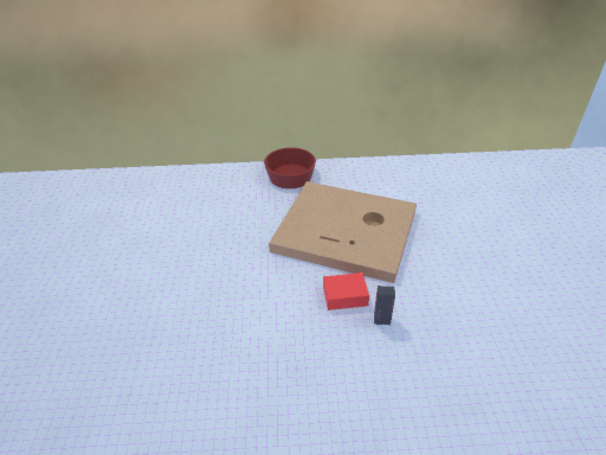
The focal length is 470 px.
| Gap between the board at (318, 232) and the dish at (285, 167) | 0.008 metres |
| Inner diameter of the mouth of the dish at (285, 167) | 0.078 metres |
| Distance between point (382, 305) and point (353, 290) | 0.048 metres |
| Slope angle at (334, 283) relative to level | 0° |
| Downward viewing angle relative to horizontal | 41° |
